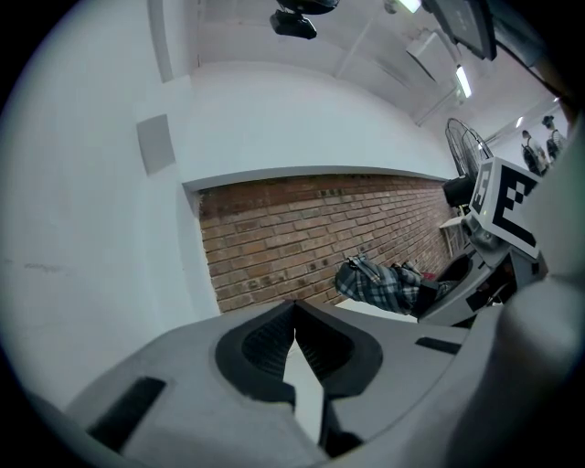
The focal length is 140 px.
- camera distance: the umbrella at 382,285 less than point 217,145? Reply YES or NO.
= YES
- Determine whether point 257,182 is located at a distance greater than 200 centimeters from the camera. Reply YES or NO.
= NO
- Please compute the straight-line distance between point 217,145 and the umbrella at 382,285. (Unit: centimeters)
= 82.7
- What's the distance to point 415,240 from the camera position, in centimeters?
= 106.4
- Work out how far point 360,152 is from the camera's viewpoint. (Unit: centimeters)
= 86.2
